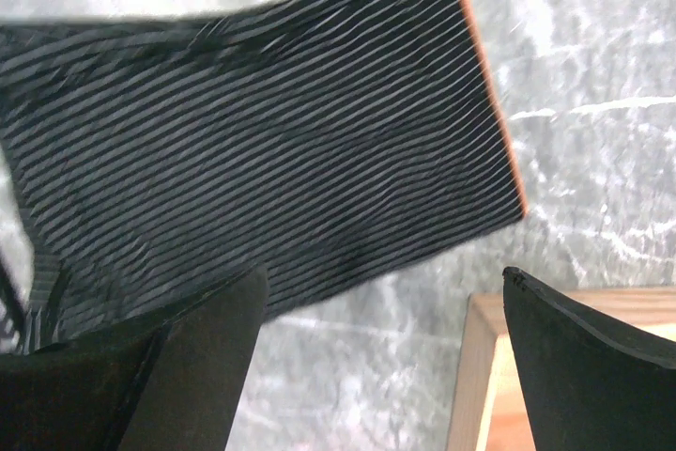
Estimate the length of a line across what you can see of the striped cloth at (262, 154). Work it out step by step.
Physical size ≈ 26.2 cm
Edge pixels: (15, 185), (500, 126)
Size in pixels = √((500 − 15)² + (185 − 126)²) = 489 px
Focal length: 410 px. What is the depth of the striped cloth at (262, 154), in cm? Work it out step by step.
Depth = focal length × physical size ÷ size in pixels = 410 × 26.2 ÷ 489 = 22.0 cm
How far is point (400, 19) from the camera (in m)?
0.20
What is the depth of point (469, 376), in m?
0.28
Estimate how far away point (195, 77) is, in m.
0.20
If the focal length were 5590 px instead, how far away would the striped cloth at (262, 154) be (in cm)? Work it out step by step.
Depth = focal length × physical size ÷ size in pixels = 5590 × 26.2 ÷ 489 = 299.5 cm
